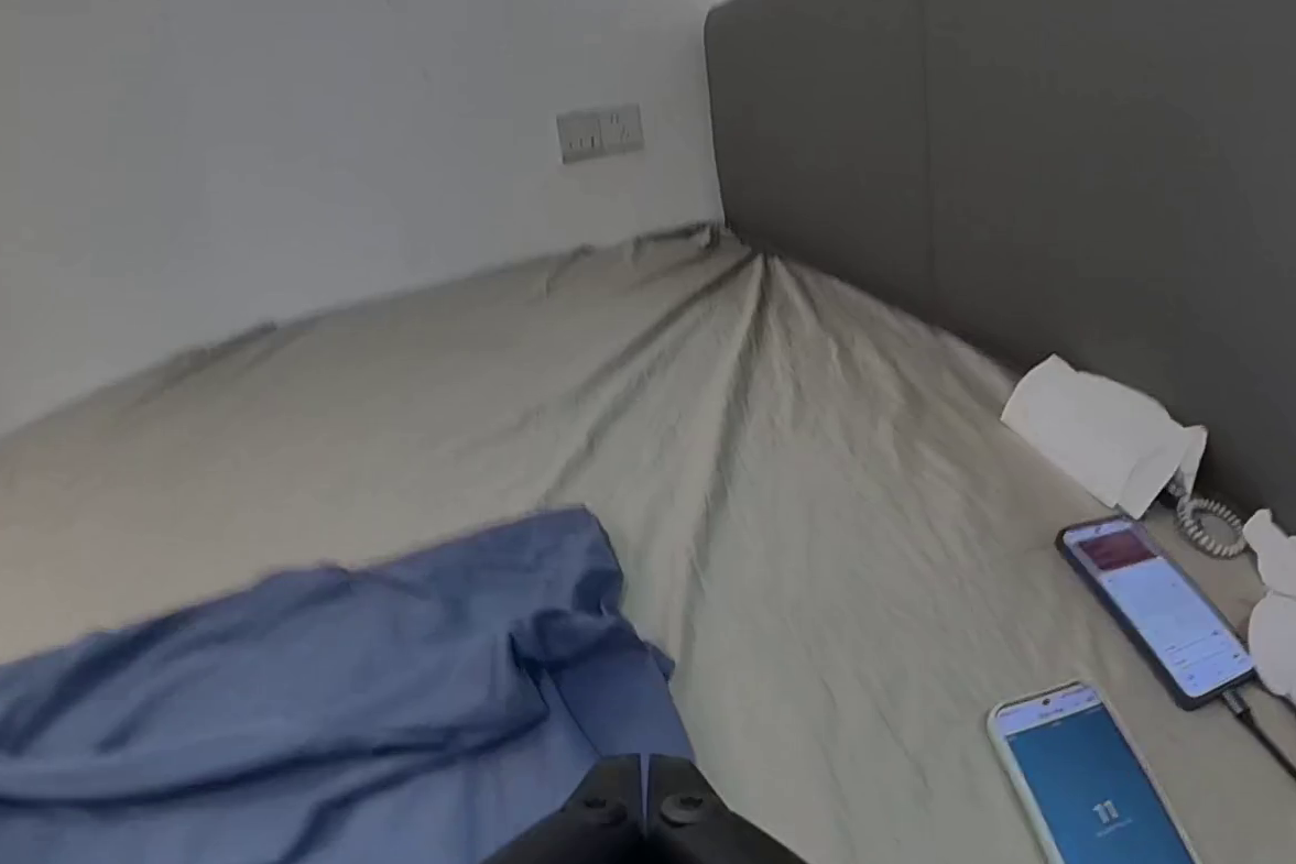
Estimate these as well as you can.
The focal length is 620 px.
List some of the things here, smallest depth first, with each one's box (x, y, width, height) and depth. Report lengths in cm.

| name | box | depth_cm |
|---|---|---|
| smartphone | [1057, 517, 197, 191] | 38.3 |
| wall socket | [557, 103, 87, 60] | 116.6 |

